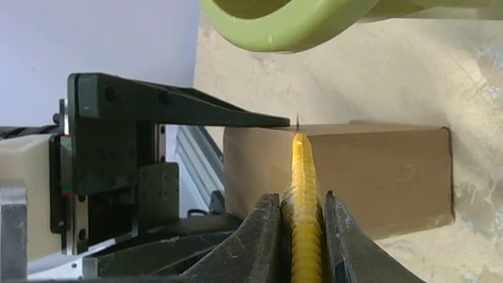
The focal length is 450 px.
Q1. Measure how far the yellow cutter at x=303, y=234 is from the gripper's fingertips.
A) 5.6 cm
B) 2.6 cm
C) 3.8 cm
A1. C

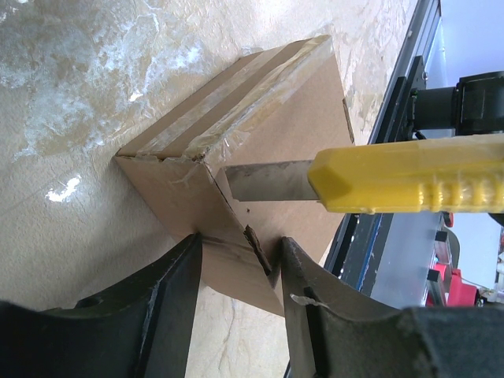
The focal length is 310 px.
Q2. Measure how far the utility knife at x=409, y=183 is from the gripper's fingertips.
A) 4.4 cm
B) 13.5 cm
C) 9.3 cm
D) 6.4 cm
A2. C

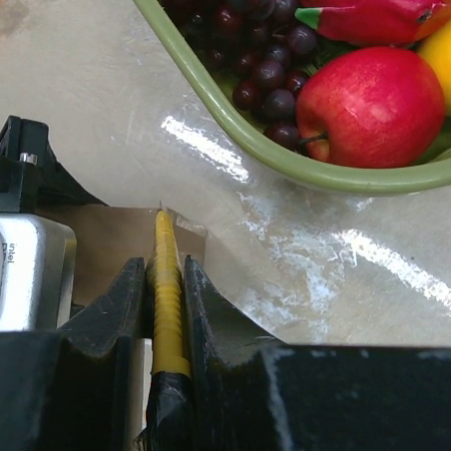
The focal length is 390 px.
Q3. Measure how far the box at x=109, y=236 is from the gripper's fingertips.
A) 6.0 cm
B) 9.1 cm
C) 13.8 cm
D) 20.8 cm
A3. B

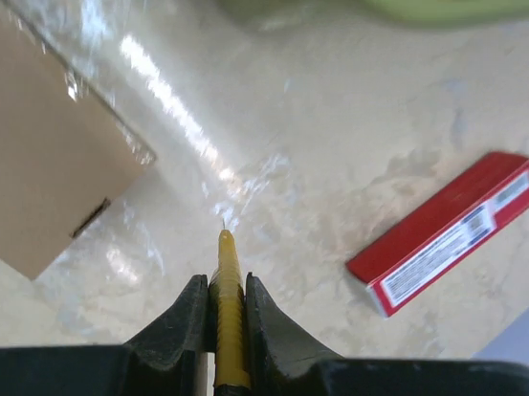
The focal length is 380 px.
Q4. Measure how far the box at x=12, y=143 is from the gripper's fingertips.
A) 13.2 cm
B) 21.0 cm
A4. A

